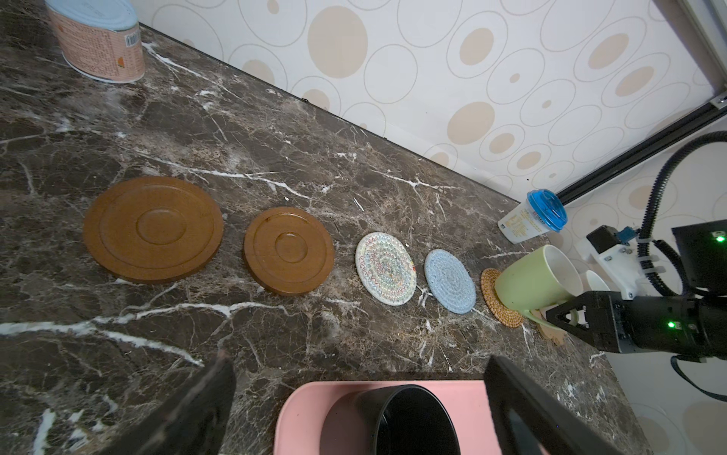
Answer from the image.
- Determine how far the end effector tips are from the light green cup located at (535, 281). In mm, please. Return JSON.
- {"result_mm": 407}
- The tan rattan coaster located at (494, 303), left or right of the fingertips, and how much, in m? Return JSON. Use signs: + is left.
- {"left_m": -0.242}
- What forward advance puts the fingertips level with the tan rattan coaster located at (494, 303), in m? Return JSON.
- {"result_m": 0.289}
